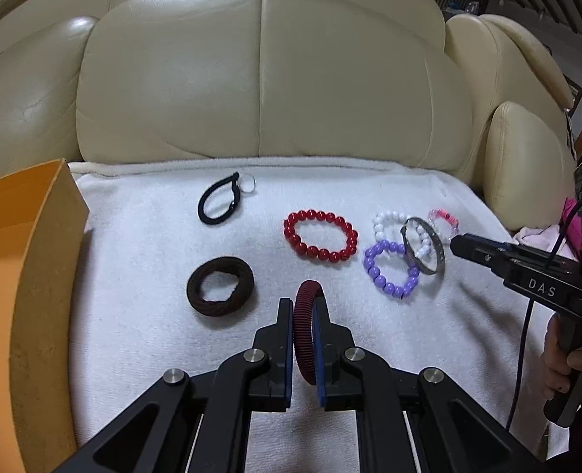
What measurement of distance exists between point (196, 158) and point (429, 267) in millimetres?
269

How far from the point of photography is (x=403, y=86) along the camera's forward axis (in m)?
0.299

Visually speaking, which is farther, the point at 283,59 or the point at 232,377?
the point at 283,59

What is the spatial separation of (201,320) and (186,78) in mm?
242

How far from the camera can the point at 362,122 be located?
0.298 m

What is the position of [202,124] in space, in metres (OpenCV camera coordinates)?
(-0.095, -0.120, 0.246)

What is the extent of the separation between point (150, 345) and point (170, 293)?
40 millimetres

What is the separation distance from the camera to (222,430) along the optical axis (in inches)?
1.71

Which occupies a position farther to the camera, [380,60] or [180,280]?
[380,60]

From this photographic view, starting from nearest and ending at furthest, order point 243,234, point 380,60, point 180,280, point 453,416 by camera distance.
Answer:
point 453,416, point 180,280, point 243,234, point 380,60

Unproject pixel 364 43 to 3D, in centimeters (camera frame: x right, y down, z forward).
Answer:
(9.6, -26.1, 26.5)

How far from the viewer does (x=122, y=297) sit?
15.1 centimetres

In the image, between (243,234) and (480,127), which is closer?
(243,234)

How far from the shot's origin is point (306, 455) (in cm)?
10.9

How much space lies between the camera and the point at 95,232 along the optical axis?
18.1 centimetres

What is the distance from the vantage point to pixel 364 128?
30.2 centimetres

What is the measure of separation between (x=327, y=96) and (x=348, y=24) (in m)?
0.127

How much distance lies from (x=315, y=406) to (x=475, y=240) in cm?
17.3

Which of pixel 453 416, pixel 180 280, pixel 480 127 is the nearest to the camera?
pixel 453 416

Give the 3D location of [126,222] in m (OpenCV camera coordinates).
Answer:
(-0.145, -0.012, 0.195)

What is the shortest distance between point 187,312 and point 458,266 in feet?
0.854

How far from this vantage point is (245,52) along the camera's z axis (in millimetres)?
227

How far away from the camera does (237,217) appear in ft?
0.724
